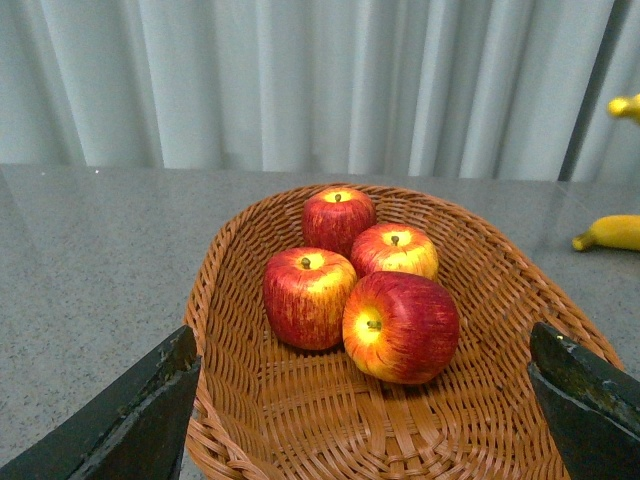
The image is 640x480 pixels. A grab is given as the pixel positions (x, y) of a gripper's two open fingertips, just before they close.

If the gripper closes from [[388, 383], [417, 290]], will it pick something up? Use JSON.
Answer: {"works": true}

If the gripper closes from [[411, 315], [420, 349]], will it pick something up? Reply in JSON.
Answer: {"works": false, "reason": "too_narrow"}

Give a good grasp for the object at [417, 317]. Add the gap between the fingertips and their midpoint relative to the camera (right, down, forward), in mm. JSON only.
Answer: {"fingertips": [[333, 307], [472, 345]], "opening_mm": 88, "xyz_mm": [49, 49, 248]}

